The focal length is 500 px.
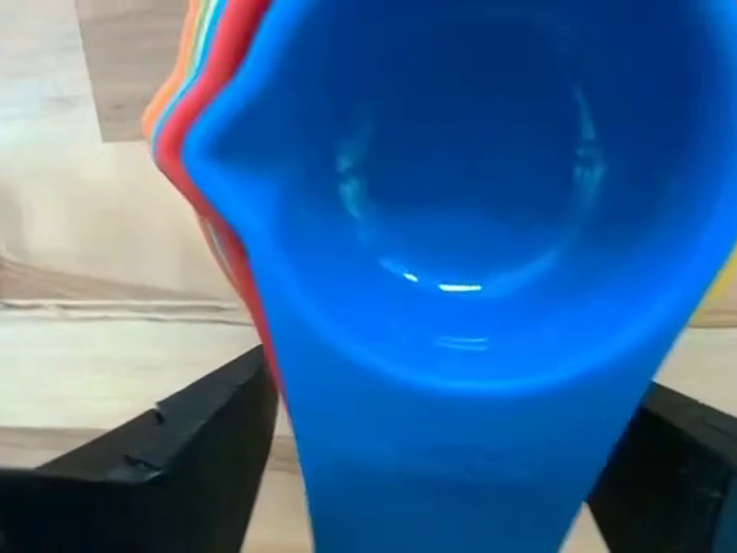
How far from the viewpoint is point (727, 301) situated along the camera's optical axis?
0.421 ft

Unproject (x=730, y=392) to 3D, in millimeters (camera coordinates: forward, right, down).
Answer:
(136, 100, 32)

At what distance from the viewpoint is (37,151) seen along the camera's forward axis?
133 millimetres

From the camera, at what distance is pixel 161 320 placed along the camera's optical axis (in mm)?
145

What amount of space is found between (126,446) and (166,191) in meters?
0.087

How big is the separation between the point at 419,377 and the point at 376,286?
0.062ft

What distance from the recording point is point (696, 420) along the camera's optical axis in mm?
70

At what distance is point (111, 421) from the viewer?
0.159 metres

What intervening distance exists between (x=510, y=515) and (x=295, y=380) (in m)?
0.036

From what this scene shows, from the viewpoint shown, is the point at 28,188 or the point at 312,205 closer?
the point at 312,205

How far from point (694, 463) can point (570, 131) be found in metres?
0.049

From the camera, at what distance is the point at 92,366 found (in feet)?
0.501

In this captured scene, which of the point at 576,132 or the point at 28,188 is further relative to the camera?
the point at 28,188

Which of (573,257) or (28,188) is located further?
(28,188)

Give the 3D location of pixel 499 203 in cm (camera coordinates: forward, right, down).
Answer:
(8.1, 2.1, -1.2)

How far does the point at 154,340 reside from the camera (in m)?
0.148

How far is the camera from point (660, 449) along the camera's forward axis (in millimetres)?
70

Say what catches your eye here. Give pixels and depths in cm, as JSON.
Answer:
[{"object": "measuring cups", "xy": [484, 231], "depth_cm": 8.2}]
